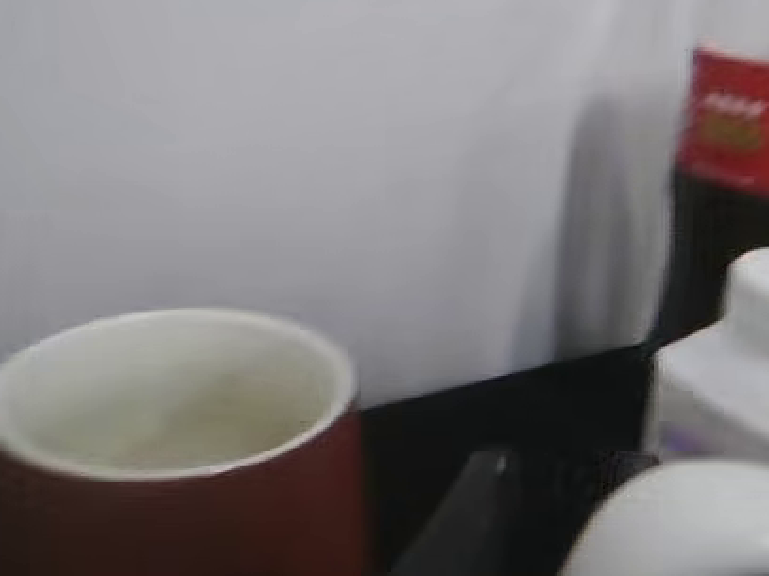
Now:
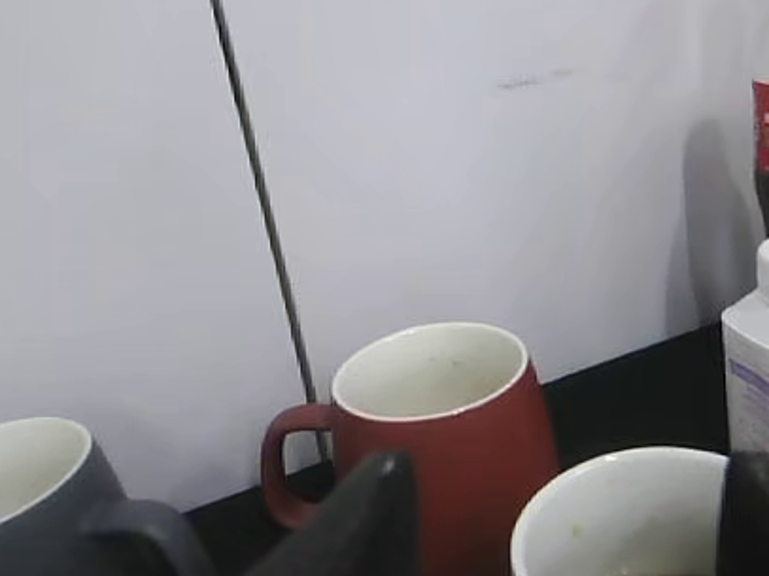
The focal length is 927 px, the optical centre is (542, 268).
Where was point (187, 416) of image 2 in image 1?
out of view
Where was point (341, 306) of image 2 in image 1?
[40, 263]
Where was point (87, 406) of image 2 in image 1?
out of view
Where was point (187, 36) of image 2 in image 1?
out of view
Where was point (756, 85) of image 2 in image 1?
[701, 57]
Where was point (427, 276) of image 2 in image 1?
[195, 239]
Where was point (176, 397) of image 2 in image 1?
out of view
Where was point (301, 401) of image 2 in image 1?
out of view
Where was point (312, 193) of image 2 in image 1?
[19, 69]
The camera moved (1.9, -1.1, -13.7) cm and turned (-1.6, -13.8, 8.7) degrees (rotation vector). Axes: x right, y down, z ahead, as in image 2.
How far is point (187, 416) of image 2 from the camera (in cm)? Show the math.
Match in image 1: out of view, so can't triangulate
Depth by eye ~ 42.1 cm
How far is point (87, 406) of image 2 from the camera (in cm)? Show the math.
Match in image 1: out of view, so can't triangulate
Depth by eye ~ 40.0 cm
